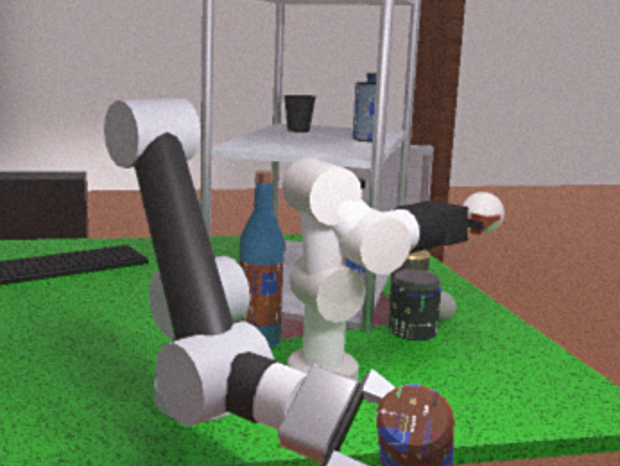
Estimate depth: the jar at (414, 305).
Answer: ~1.282 m
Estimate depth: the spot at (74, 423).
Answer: ~0.959 m
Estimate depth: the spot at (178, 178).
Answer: ~0.950 m
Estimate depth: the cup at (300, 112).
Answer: ~1.593 m
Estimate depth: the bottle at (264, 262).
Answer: ~1.190 m
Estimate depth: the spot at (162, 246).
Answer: ~0.904 m
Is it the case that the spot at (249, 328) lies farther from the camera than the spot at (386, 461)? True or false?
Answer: true
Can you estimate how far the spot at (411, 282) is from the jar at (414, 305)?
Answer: ~0.041 m
